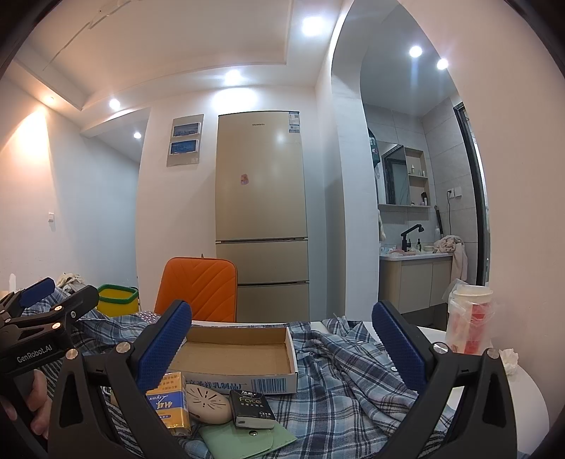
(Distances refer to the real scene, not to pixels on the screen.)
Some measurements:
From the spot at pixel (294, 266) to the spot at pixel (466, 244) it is 5.2 feet.
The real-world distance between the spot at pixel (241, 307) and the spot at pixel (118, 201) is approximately 9.6 feet.
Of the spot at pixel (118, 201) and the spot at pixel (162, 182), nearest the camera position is the spot at pixel (162, 182).
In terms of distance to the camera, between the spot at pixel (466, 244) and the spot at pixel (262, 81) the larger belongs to the spot at pixel (262, 81).
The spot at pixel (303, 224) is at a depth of 4.0 feet.
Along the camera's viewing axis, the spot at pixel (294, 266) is 4.0 feet out.
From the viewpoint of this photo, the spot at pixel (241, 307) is 3.9 feet away.
